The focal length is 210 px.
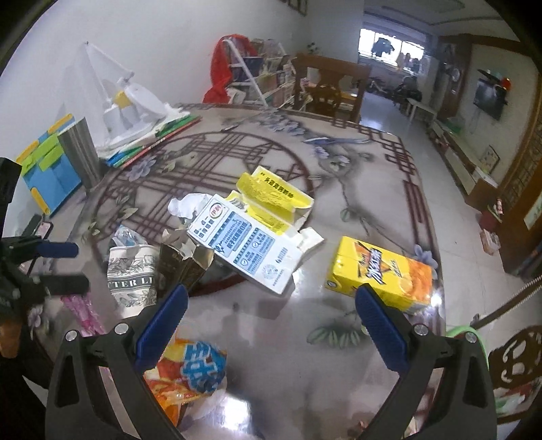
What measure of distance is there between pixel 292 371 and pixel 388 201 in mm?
315

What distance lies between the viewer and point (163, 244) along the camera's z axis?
0.618 ft

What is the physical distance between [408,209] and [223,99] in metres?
1.02

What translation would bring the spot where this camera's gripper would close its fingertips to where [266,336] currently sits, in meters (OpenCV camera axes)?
(-0.006, 0.077, 0.067)

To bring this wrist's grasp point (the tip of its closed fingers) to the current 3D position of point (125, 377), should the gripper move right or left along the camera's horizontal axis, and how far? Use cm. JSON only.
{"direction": "left", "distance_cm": 4.5}

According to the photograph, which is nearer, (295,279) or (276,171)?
(295,279)

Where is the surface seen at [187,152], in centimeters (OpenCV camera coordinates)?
(-19.0, -17.1, 42.4)

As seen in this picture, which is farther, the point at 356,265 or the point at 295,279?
the point at 295,279

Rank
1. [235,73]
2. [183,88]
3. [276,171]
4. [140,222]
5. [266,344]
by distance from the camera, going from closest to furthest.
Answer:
[266,344], [140,222], [276,171], [183,88], [235,73]

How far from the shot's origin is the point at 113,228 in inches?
11.04

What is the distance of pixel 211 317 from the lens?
0.679 feet

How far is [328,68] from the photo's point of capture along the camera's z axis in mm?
847

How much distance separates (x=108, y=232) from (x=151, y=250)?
0.512ft

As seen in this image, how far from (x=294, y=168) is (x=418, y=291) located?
0.980ft

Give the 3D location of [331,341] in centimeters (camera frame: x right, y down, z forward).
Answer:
(6.4, 12.1, 19.2)

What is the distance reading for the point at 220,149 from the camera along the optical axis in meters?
0.43

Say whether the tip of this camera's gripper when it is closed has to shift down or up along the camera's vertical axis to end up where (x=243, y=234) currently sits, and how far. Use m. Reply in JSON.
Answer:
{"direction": "up", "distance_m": 0.030}

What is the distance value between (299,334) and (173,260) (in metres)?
0.15

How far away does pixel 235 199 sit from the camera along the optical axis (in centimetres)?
30.2

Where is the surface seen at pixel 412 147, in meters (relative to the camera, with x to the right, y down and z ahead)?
(1.943, -1.114, 2.244)

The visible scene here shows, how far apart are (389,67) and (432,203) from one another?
413.1 centimetres

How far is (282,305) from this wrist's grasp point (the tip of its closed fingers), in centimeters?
10.3

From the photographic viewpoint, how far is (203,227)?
0.19 meters

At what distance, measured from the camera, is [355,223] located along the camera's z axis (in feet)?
0.98

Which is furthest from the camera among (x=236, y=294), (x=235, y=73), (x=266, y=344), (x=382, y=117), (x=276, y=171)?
(x=382, y=117)

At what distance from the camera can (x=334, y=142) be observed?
46.7cm
